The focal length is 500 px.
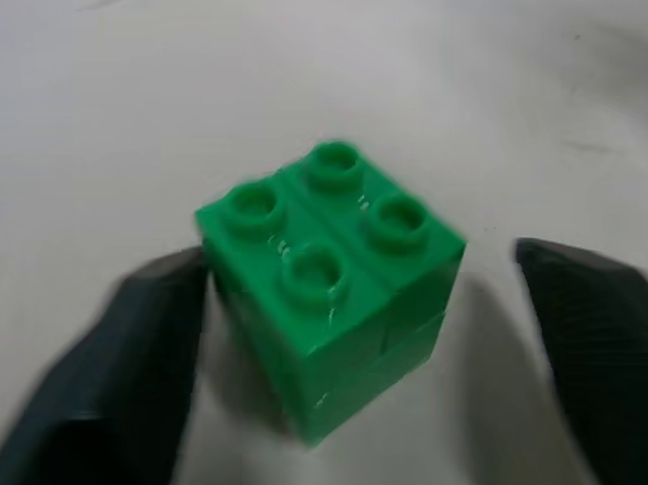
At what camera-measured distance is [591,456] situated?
75 mm

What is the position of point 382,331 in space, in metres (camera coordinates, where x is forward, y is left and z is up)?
(0.084, -0.010, -0.015)

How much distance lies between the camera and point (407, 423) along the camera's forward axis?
0.099 meters

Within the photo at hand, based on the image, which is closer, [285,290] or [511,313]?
[285,290]

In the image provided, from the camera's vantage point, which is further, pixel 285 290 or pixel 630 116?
pixel 630 116

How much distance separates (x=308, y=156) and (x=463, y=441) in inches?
2.45

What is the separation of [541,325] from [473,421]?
0.023 metres

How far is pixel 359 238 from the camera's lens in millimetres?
86

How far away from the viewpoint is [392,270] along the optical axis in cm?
8.2

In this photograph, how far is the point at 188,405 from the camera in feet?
0.291

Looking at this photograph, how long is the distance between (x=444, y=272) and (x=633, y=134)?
111 mm

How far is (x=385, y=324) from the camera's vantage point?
8.3cm

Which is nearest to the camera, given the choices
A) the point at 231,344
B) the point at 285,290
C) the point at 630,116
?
the point at 285,290

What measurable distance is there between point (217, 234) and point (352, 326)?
0.029 meters

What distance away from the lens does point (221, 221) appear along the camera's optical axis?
8.8 centimetres

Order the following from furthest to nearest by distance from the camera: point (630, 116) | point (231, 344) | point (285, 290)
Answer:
point (630, 116)
point (231, 344)
point (285, 290)

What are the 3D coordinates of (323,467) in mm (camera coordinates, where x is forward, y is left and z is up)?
(94, 0, -43)

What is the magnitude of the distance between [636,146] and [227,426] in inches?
5.63

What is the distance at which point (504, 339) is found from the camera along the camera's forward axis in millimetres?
109

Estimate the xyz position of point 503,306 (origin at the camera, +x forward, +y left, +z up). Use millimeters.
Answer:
(113, -41, -15)

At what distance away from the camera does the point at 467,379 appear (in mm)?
104

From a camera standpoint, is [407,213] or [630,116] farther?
[630,116]
